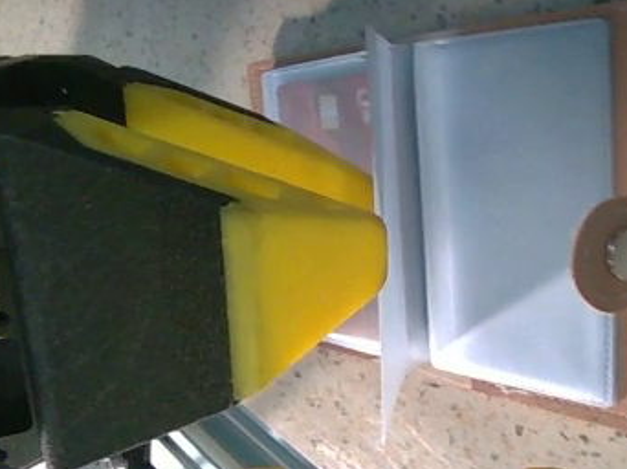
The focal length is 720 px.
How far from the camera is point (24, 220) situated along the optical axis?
0.367ft

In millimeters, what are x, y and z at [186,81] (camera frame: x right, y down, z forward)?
(-54, -66, 319)

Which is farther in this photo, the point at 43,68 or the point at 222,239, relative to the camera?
the point at 43,68

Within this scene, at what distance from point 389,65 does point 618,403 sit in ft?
0.358

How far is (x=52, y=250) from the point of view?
4.46 inches

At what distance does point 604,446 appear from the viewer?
0.183 metres

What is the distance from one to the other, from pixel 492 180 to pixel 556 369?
2.02 inches

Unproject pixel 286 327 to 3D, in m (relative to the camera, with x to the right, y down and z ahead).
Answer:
(-0.004, 0.016, 0.123)

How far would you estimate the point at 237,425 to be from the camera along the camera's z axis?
1.093ft

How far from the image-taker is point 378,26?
0.736 feet

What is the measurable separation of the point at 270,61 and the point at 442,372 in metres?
0.128

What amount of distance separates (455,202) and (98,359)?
0.109m

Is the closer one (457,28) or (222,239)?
(222,239)

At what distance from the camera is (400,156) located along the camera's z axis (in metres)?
0.207

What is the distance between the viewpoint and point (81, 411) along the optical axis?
0.399 feet

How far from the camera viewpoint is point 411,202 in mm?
210

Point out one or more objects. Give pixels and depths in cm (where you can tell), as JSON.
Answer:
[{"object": "inner leaf", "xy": [391, 251]}, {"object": "red card", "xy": [327, 103], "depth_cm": 23.9}, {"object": "card holder", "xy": [519, 213], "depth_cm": 17.9}]

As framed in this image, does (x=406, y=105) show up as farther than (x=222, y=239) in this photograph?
Yes
